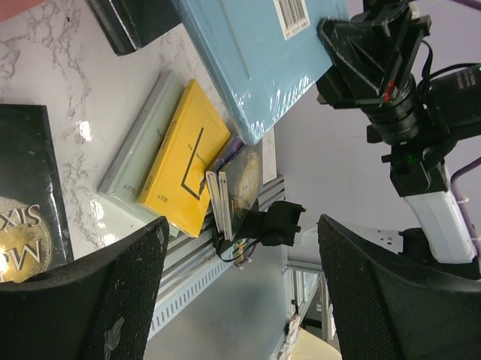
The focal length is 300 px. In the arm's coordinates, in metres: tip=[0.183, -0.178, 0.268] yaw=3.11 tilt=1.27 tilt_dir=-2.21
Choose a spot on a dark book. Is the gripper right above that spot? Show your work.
Dark book: pixel (35, 245)
Where the gripper would land: (10, 205)
Gap right in the image ≈ 0.022 m
Gap up in the image ≈ -0.042 m
Image right, in the arm's axes = (cos(yaw), sin(yaw)) = (cos(3.11), sin(3.11)) = (-1.000, 0.032)
Image up, in the arm's axes = (-sin(yaw), cos(yaw)) = (-0.032, -1.000)
Move = gap right × image right + gap up × image up = 0.022 × (-1.000, 0.032) + (-0.042) × (-0.032, -1.000) = (-0.021, 0.043) m
Goal = tip + move = (0.183, -0.178) + (-0.021, 0.043) = (0.162, -0.135) m
Length of the move = √((-0.021)² + 0.043²) = 0.048 m
Lined up (within 0.02 m)? 0.048 ≥ 0.02, so no
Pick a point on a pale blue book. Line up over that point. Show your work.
Pale blue book: pixel (261, 50)
Where the gripper would land: (10, 205)
Gap right in the image ≈ 0.030 m
Gap up in the image ≈ 0.099 m
Image right, in the arm's axes = (cos(yaw), sin(yaw)) = (cos(3.11), sin(3.11)) = (-1.000, 0.032)
Image up, in the arm's axes = (-sin(yaw), cos(yaw)) = (-0.032, -1.000)
Move = gap right × image right + gap up × image up = 0.030 × (-1.000, 0.032) + 0.099 × (-0.032, -1.000) = (-0.033, -0.098) m
Goal = tip + move = (0.183, -0.178) + (-0.033, -0.098) = (0.150, -0.276) m
Length of the move = √((-0.033)² + (-0.098)²) = 0.103 m
Lined up before the move (within 0.02 m)? 0.103 ≥ 0.02, so no
